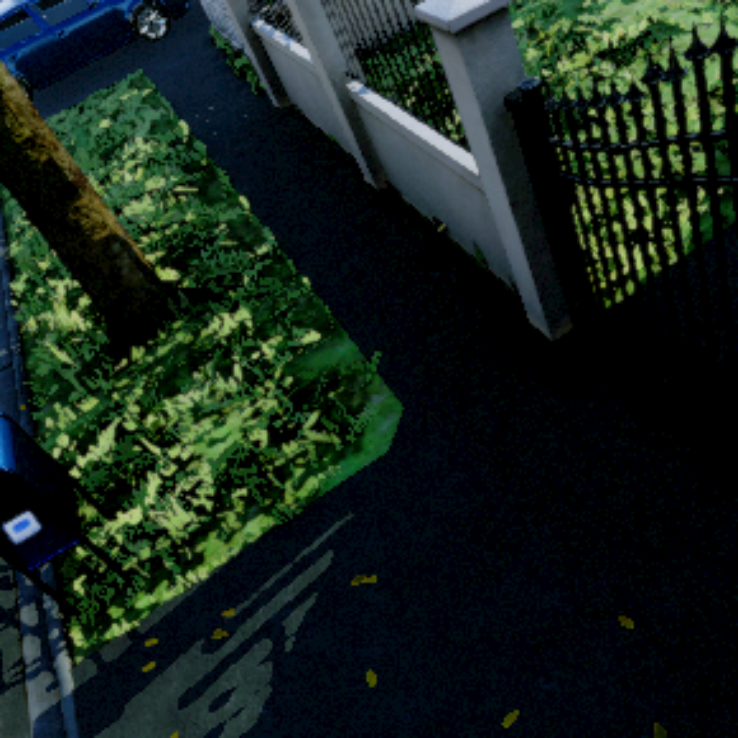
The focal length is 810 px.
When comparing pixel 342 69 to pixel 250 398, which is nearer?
pixel 250 398

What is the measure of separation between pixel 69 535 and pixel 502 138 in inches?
146

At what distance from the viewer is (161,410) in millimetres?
7328

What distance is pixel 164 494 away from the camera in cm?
653

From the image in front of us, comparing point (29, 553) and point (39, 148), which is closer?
point (29, 553)

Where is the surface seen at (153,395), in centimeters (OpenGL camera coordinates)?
(-179, -24, -738)

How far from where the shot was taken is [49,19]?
54.0ft

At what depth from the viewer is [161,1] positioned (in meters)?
15.6

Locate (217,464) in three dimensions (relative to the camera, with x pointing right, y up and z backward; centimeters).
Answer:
(-111, -73, -645)

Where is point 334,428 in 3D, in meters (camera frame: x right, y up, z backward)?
(-0.22, -0.45, -6.22)

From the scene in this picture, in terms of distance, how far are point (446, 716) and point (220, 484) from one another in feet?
8.98

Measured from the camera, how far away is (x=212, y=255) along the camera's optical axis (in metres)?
8.97

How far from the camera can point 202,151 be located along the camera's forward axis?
1088 cm

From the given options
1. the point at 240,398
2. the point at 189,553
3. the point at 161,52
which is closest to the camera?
the point at 189,553

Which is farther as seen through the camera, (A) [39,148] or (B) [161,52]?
(B) [161,52]

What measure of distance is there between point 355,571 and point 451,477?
86cm

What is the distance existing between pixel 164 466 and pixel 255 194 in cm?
398

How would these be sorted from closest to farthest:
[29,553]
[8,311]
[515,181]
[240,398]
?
[515,181] < [29,553] < [240,398] < [8,311]

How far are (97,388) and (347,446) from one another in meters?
3.11

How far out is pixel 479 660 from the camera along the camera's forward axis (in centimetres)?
437

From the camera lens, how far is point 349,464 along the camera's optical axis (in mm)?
5880

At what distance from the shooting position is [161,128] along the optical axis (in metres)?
12.4

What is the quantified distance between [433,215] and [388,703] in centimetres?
456
